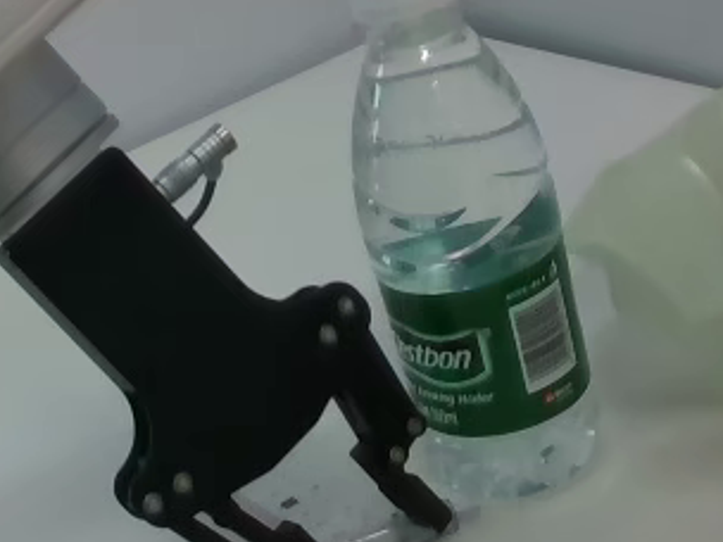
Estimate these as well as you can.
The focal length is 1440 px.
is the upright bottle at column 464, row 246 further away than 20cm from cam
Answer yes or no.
yes

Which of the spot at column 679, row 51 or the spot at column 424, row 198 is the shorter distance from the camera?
the spot at column 424, row 198

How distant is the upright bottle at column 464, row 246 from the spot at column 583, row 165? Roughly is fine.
28cm

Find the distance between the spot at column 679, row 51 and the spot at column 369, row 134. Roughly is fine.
37cm

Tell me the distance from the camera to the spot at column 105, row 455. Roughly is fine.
56cm

